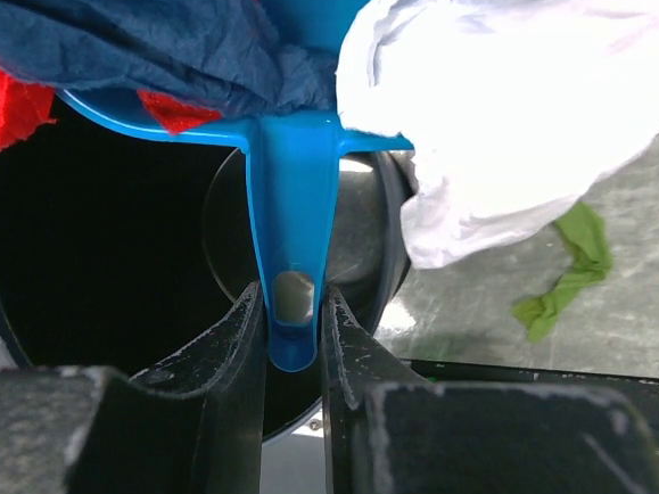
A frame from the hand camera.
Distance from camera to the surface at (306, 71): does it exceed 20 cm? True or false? false
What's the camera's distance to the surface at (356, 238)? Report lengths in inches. Estimated at 16.4 in.
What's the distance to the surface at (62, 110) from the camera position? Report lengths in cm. Close to 25.4 cm.
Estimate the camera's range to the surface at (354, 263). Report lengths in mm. It's roughly 421 mm from the lens.
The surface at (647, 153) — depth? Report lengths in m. Depth: 0.396 m.
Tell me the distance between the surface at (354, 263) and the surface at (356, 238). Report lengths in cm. They're about 2.4 cm apart.
